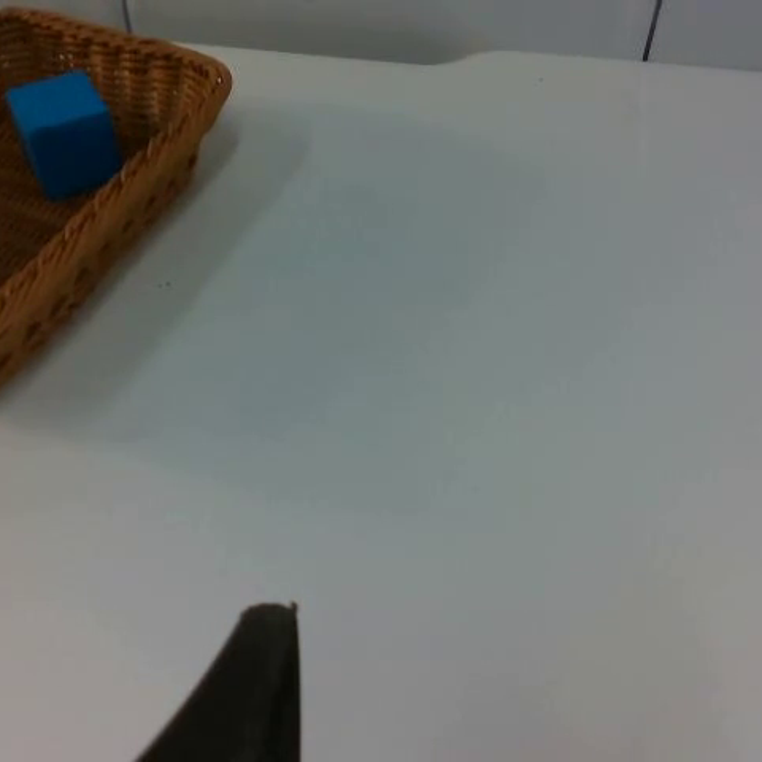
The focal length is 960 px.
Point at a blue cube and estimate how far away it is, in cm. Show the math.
Position in the image: (61, 115)
Edges: (24, 148), (112, 119)
Size in pixels = √((112 − 24)² + (148 − 119)²) = 93 px
Physical size ≈ 5.3 cm
Distance from the camera = focal length × physical size ÷ size in pixels = 960 × 5.3 ÷ 93 = 54.7 cm
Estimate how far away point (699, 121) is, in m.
0.666
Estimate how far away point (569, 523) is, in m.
0.456
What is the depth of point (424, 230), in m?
0.594
